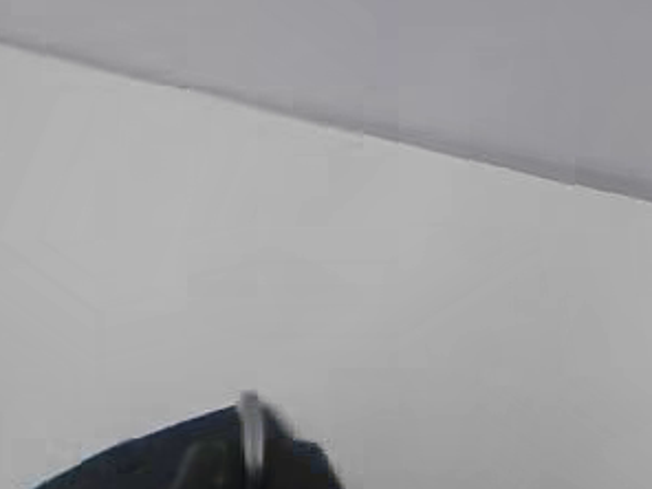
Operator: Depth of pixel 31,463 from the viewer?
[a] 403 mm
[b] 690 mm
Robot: a
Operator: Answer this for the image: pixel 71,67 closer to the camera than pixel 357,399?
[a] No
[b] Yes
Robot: a
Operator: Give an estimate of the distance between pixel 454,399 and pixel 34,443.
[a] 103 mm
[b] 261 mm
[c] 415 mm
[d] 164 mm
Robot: d
